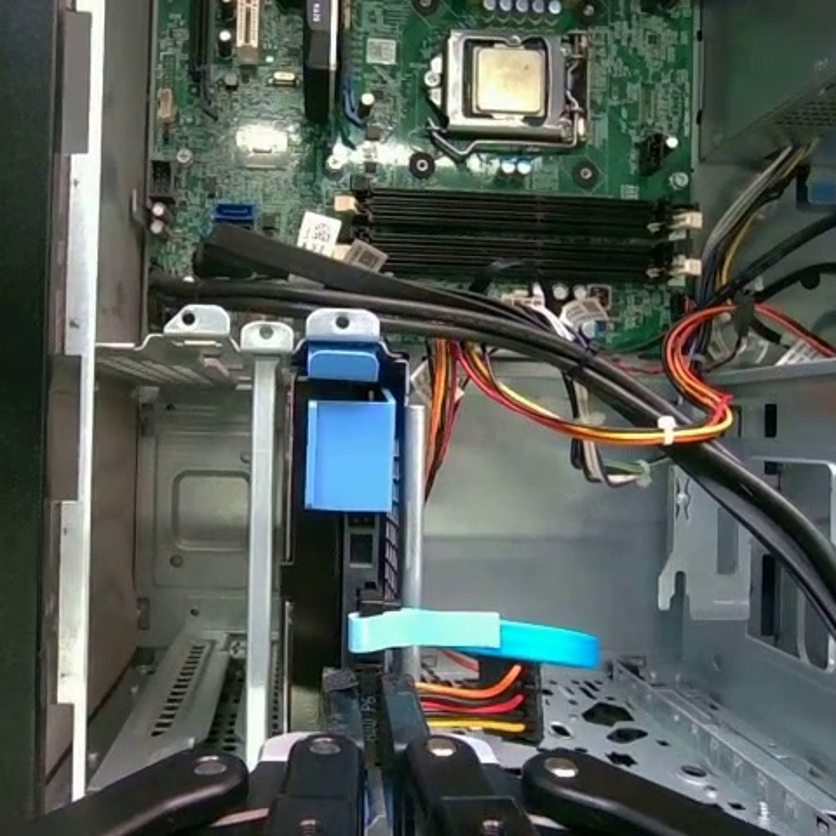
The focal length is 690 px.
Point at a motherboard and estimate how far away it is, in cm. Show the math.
Location: (460, 138)
Edges: (152, 173), (688, 173)
Apparent size = 688 - 152 = 536 px
True size: about 24.2 cm
Distance = focal length * true size / apparent size = 690 * 24.2 / 536 = 31.2 cm
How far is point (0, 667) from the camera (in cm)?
14.2
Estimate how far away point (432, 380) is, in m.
0.252
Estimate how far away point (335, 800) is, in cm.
9.3
